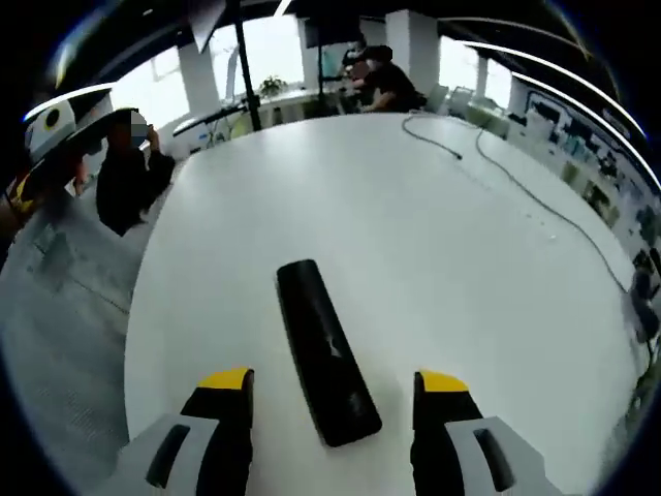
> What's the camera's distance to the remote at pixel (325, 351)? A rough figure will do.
5 inches
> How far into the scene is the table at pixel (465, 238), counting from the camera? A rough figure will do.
9 inches
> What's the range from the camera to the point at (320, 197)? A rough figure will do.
11 inches
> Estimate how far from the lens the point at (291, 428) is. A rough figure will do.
5 inches
